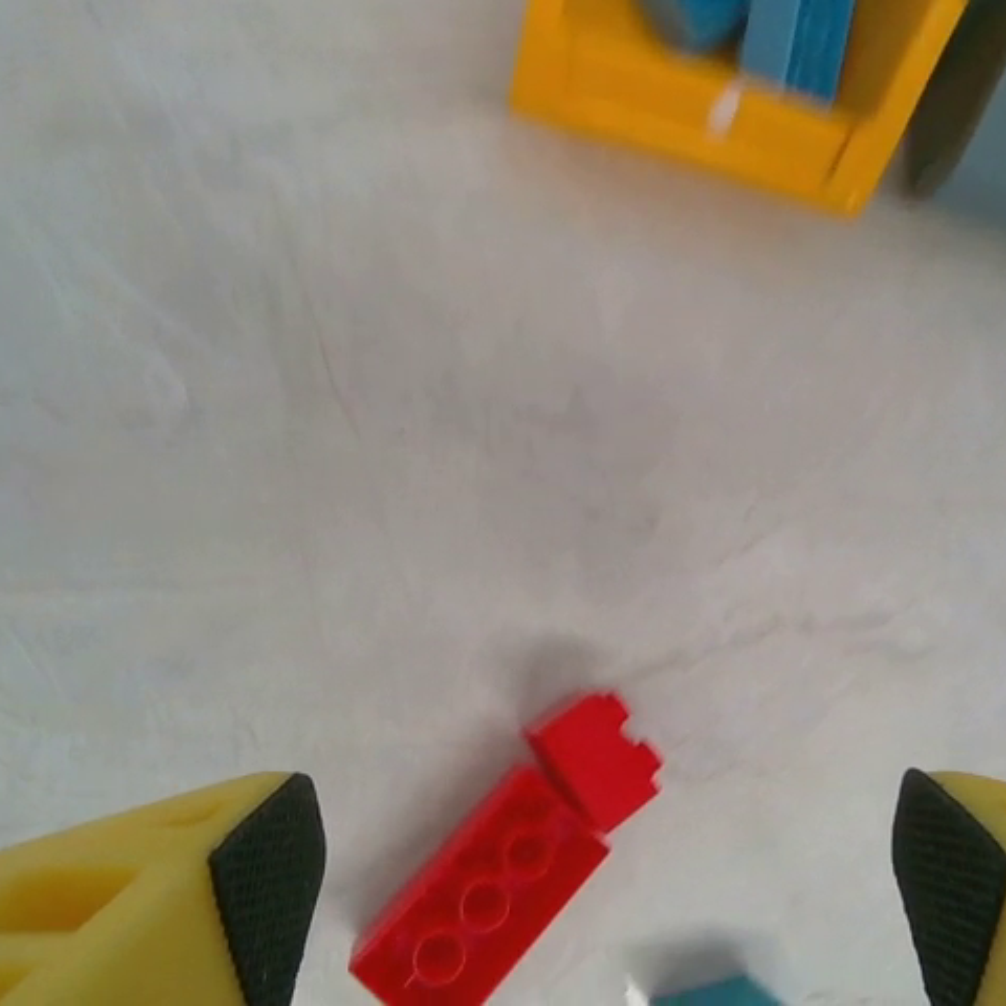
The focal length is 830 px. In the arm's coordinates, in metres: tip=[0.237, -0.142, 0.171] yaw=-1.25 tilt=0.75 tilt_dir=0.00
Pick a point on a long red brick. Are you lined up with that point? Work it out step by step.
Long red brick: pixel (493, 864)
Where the gripper would land if it went straight down: (456, 754)
Gap right in the picture ~ 0.008 m
Gap up in the picture ~ -0.026 m
Picture right, in the arm's axes = (cos(yaw), sin(yaw)) = (cos(-1.25), sin(-1.25)) = (0.315, -0.949)
Picture up, in the arm's axes = (-sin(yaw), cos(yaw)) = (0.949, 0.315)
Move = gap right * picture right + gap up * picture up = 0.008 * (0.315, -0.949) + (-0.026) * (0.949, 0.315) = (-0.022, -0.016) m
Target = tip + move = (0.237, -0.142) + (-0.022, -0.016) = (0.215, -0.158) m
Distance to move = sqrt((-0.022)**2 + (-0.016)**2) = 0.027 m
Lined up (within 0.02 m)? 0.027 >= 0.02, so no
